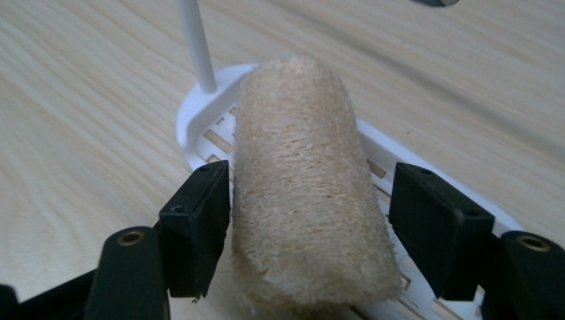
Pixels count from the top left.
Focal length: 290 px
(1) In this photo, does pixel (27, 14) lie less than 10 inches from the point the shot was taken from? Return a boolean.
Solution: true
(2) In this photo, does pixel (381, 23) lie less than 20 inches from the point the shot was taken from? Return a boolean.
Solution: true
(3) In this photo, does pixel (167, 82) lie less than 10 inches from the point the shot was taken from? Return a boolean.
Solution: true
(4) In this photo, does pixel (500, 259) lie less than 5.7 inches from the point the shot was taken from? Return a boolean.
Solution: true
(5) In this photo, does pixel (107, 123) lie less than 9 inches from the point the shot was taken from? Return a boolean.
Solution: true
(6) In this photo, does pixel (31, 222) lie less than 2 inches from the point the shot was taken from? Return a boolean.
Solution: false
(7) Estimate the camera's range to pixel (324, 62). Answer in inches.
Solution: 6.6 inches
